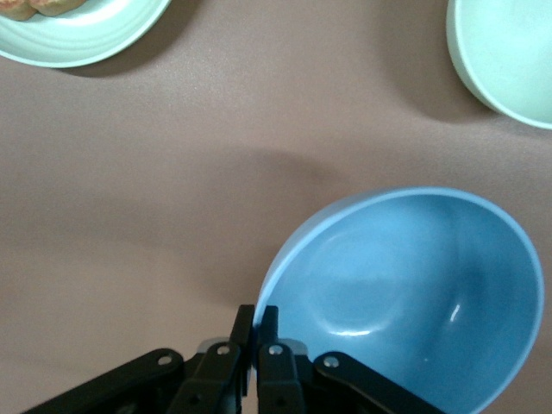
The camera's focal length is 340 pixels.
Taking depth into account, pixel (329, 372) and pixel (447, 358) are 10.4 centimetres apart.
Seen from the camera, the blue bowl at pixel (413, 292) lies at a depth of 18.3 centimetres.
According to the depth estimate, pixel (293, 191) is 25.8 centimetres from the camera.
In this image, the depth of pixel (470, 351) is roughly 16.7 centimetres.
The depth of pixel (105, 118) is 25.3 centimetres.
